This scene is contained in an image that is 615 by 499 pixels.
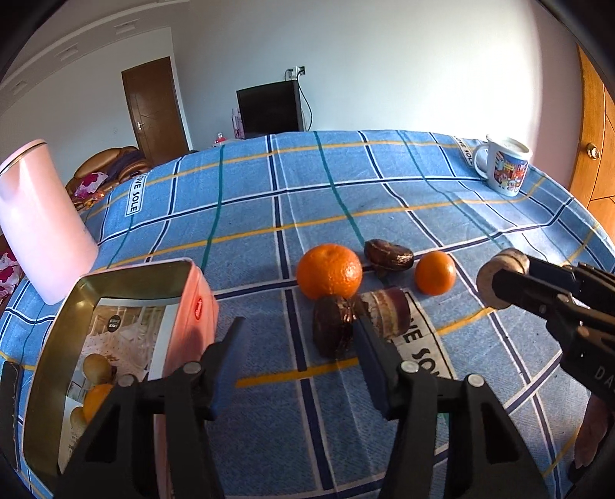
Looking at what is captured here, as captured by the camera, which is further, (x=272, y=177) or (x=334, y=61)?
(x=334, y=61)

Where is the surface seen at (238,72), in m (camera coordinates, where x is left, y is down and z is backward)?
(0.604, -1.847, -1.666)

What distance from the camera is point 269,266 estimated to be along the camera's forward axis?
8.05 inches

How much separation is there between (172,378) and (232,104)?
2720 millimetres

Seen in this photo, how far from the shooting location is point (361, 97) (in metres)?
1.082

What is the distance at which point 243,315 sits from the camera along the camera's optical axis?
0.169m

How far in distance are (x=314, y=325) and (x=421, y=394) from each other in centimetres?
8.6

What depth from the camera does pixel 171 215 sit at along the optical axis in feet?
0.949

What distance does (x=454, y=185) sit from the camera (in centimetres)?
30.7

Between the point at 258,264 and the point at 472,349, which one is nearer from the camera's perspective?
the point at 472,349

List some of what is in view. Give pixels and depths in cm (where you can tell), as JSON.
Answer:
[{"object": "pink kettle", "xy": [39, 227]}, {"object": "printed mug", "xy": [504, 167]}, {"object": "pink tin", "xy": [192, 307], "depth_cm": 13.1}, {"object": "blue checked tablecloth", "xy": [308, 184], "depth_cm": 30.7}, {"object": "dark fruit", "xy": [388, 255], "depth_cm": 17.0}, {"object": "dark phone", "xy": [8, 415]}]

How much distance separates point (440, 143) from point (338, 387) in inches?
17.51

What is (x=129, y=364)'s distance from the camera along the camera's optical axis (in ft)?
0.445

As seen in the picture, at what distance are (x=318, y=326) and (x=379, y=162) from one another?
29.7 cm

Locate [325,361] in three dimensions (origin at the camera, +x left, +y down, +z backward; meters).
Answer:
(-0.016, 0.061, -0.137)

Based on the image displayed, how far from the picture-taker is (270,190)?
303 millimetres

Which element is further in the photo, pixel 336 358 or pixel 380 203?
pixel 380 203

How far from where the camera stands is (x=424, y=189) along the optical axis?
0.294m
